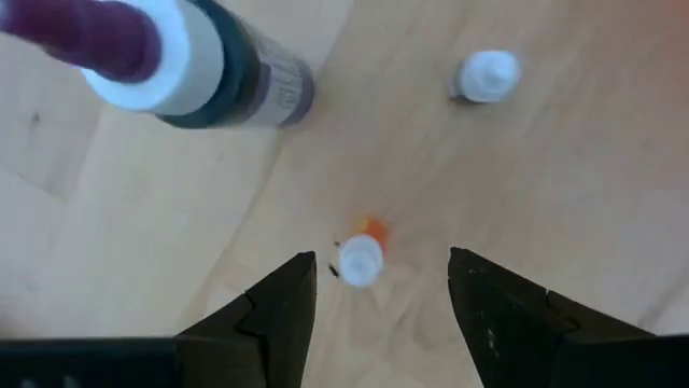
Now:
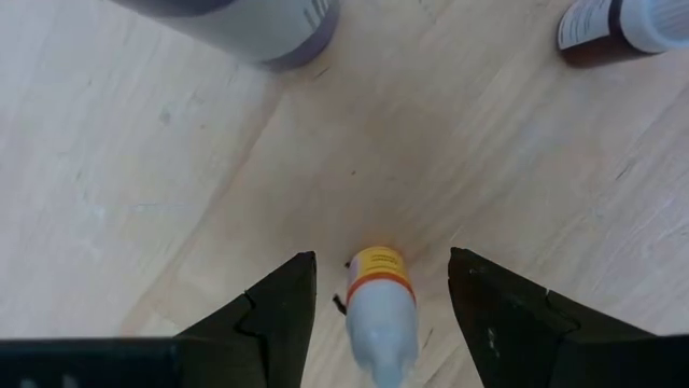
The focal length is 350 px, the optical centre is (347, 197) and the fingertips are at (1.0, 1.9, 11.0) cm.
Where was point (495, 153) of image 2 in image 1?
[427, 157]
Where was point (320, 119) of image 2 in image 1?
[314, 149]
